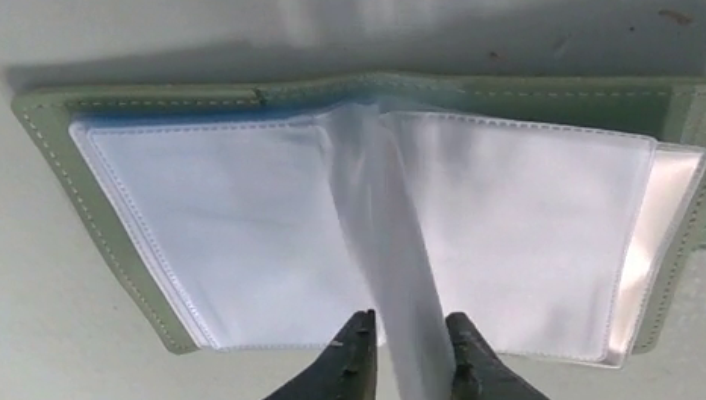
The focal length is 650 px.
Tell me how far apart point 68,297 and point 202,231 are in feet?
0.244

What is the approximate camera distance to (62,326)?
23.2 centimetres

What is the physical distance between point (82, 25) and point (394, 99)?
6.6cm

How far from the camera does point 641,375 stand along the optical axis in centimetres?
22.3

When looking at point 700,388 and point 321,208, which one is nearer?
point 321,208

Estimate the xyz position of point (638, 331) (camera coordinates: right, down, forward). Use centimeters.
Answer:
(8.3, 3.8, 18.1)

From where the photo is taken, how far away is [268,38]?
0.458 ft

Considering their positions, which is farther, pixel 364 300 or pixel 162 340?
pixel 162 340

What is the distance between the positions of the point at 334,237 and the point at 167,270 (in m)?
0.051

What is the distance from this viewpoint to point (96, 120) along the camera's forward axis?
153mm

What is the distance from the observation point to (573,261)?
0.527 ft

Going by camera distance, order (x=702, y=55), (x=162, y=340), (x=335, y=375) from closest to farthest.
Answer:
(x=335, y=375) < (x=702, y=55) < (x=162, y=340)

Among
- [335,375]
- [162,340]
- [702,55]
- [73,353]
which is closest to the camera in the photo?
[335,375]

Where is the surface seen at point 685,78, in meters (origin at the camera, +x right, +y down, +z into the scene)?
(0.066, -0.024, 0.125)

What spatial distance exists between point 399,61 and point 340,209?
3.8cm

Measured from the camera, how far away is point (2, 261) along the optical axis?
0.678 ft

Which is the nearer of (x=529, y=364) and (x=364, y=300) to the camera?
(x=364, y=300)

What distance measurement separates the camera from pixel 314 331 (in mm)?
201

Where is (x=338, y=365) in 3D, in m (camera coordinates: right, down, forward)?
(-0.002, 0.028, 0.108)

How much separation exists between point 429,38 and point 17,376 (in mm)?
219

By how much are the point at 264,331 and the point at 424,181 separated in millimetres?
85

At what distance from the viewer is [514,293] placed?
173mm

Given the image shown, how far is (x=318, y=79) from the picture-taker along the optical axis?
0.144 meters
